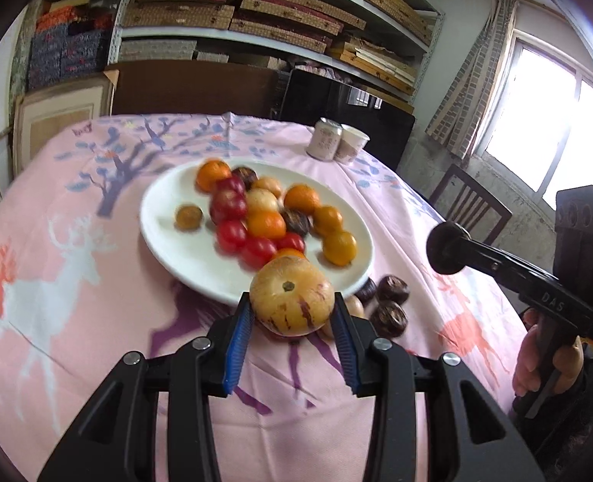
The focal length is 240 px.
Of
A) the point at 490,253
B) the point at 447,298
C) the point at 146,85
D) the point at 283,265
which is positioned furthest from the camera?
the point at 146,85

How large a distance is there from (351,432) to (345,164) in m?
0.533

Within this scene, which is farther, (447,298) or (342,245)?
(447,298)

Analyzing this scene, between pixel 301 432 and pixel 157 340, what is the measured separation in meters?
0.128

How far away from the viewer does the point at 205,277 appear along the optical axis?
184 millimetres

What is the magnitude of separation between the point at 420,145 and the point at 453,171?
2.546ft

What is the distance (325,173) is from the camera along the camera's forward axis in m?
0.467

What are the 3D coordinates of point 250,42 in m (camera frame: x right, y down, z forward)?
(-0.219, -0.970, 0.842)

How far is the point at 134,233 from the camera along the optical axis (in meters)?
0.210

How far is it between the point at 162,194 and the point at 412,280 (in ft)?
1.061

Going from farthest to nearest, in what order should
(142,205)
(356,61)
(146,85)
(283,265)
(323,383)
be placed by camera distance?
(356,61), (146,85), (142,205), (323,383), (283,265)

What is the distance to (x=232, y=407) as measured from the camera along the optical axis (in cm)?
13.1

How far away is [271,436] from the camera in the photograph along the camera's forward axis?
0.122 metres

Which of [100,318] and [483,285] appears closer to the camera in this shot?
[100,318]

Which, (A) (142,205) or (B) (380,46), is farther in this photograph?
(B) (380,46)

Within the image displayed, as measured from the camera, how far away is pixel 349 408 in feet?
0.497

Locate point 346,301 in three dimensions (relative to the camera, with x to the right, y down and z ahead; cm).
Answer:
(4.2, 5.1, 19.2)

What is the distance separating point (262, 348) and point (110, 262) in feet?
0.537

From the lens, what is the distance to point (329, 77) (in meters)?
1.127

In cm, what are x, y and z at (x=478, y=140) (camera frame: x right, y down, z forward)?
(120.8, -65.8, 111.2)

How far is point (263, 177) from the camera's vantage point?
0.298 m

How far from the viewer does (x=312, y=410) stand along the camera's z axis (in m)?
0.145

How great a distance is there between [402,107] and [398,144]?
0.931 ft
